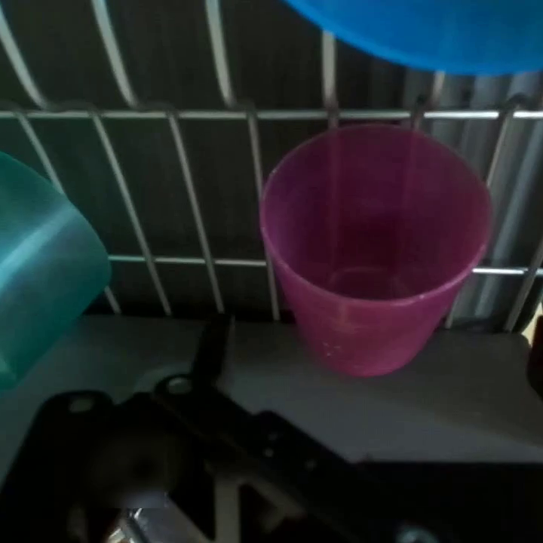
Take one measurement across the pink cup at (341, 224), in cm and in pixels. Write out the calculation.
Real span: about 7.6 cm
Endpoints: (269, 175), (454, 301)
Span in pixels = sqrt((454 - 269)^2 + (301 - 175)^2) = 224 px
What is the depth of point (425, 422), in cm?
25.0
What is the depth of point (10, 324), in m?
0.214
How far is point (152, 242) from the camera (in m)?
0.278
